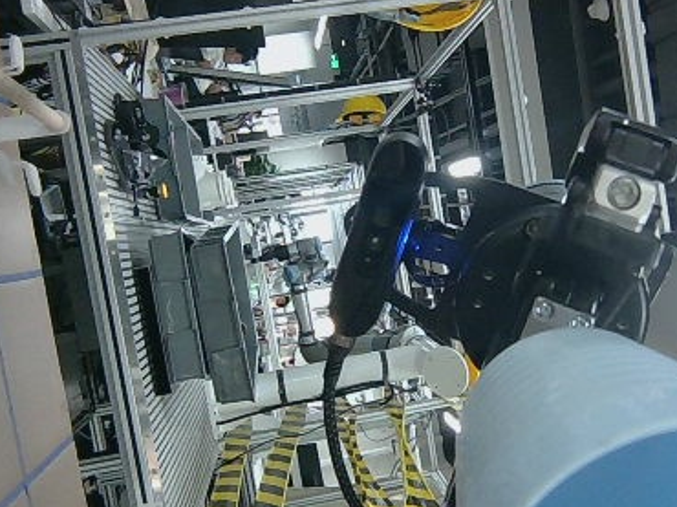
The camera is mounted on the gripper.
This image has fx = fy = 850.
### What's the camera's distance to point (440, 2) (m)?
Measured from the camera, point (440, 2) is 1.734 meters away.

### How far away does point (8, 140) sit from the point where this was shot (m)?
Point (8, 140) is at a depth of 0.727 meters.

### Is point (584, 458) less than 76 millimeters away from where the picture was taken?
no

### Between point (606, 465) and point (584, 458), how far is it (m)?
Point (584, 458) and point (606, 465) sit about 0.071 meters from each other.

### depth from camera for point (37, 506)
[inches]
Relative to the camera, point (37, 506) sits at a depth of 41.1 inches.

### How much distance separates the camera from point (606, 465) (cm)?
The camera is separated from point (606, 465) by 19.2 centimeters.

